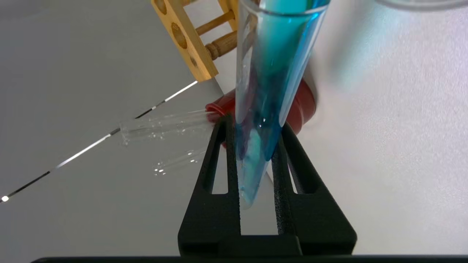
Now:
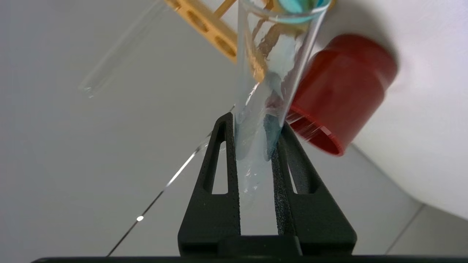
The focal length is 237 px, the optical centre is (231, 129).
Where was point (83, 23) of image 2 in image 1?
out of view
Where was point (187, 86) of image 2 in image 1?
[118, 64]
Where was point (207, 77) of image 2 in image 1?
[143, 62]
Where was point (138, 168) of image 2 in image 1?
[25, 138]
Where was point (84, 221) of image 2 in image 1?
out of view
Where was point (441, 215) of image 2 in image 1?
hidden
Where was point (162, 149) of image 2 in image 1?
[65, 123]
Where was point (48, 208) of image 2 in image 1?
out of view
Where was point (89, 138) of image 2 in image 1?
out of view
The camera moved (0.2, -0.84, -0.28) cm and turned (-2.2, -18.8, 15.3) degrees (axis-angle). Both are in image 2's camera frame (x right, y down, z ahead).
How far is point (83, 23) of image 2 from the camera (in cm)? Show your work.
Same point in image 1: out of view, so can't triangulate
Depth ≈ 36.4 cm
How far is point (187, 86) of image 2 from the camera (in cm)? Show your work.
Same point in image 1: (118, 64)
Lens distortion: small
Without the rotation = (118, 64) rotated by (2.2, 18.8, -15.3) degrees = (189, 81)
Shift in y = 81 − 86 = -5 px, too small to triangulate
Depth ≈ 39.6 cm
